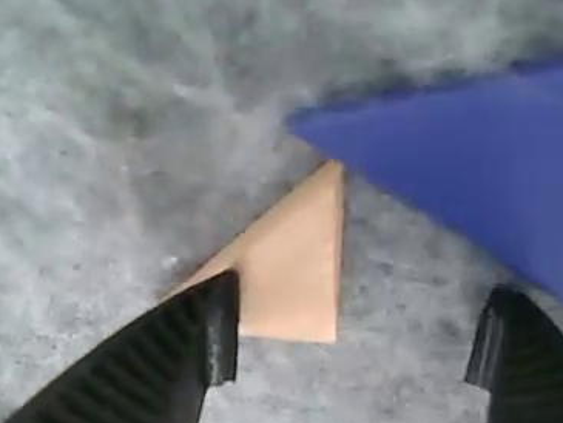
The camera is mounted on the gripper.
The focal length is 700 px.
- true distance pixel (289, 91) to pixel (426, 281): 4.2 cm
- pixel (128, 309) camera range: 13.3 cm
- estimated depth of pixel (309, 150): 11.5 cm
- lens-to-pixel (426, 281) distance: 12.5 cm
